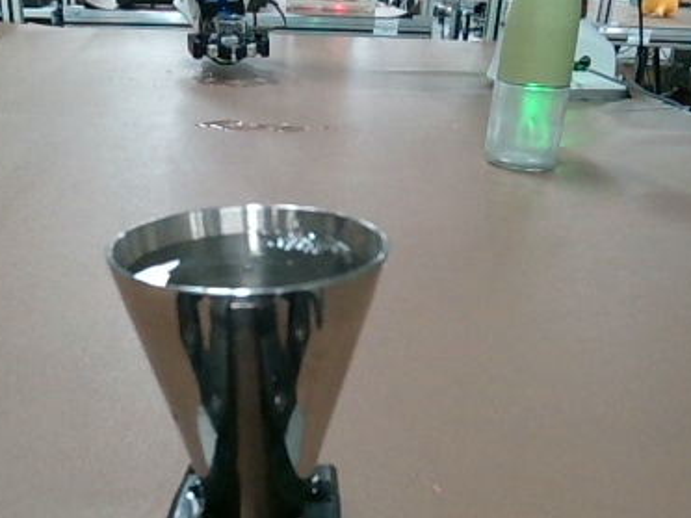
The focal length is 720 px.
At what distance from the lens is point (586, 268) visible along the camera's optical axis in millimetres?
505

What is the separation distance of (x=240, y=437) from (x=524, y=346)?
307 millimetres

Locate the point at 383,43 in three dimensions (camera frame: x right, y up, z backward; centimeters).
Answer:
(8.6, 49.5, -165.8)

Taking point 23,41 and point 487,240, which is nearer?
point 487,240

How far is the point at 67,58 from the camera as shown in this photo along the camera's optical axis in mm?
1227

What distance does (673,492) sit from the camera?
0.967 ft

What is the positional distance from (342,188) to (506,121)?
19.9 centimetres

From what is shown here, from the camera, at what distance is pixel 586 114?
102.3cm

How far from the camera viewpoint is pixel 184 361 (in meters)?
0.107

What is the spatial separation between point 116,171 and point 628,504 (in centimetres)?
51.3

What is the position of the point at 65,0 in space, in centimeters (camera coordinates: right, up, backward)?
(-87.3, 80.7, -219.1)

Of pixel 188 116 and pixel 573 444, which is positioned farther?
pixel 188 116

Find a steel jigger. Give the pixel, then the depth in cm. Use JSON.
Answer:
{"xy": [244, 336], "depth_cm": 10.3}

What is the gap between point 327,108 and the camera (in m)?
0.959

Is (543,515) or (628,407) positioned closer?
(543,515)

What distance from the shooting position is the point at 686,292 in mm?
478

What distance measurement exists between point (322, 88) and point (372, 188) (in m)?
0.488

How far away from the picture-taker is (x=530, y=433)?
32.5 cm
